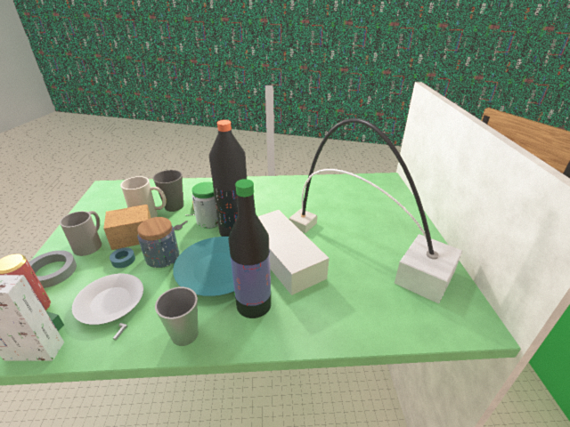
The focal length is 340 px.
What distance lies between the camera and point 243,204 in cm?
57.6

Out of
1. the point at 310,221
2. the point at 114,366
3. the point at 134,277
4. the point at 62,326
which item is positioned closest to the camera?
the point at 114,366

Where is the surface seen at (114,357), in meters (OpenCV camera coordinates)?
(-0.319, 0.269, 0.637)

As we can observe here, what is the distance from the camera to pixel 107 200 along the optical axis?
42.69 inches

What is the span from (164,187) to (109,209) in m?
0.216

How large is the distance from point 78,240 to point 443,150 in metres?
0.966

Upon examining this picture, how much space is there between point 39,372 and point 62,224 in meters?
0.362

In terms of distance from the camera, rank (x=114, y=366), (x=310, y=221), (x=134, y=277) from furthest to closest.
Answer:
(x=310, y=221) > (x=134, y=277) > (x=114, y=366)

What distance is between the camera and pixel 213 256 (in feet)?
2.825

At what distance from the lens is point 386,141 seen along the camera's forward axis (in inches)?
28.45

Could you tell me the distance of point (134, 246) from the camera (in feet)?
2.947

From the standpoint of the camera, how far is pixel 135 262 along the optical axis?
33.38 inches

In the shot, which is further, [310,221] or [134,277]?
[310,221]

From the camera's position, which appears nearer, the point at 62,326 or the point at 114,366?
the point at 114,366

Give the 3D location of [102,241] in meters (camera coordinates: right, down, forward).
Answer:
(-0.489, 0.075, 0.916)

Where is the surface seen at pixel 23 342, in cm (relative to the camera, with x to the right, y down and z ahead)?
(-45.9, 22.8, 59.9)

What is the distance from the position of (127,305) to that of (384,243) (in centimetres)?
63.8

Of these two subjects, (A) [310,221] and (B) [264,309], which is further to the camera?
(A) [310,221]

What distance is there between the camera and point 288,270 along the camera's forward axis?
0.736 metres

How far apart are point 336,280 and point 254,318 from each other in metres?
0.213

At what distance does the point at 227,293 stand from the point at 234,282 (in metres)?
0.078

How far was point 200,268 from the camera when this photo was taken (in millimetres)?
827

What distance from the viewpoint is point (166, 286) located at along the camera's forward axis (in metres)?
0.784
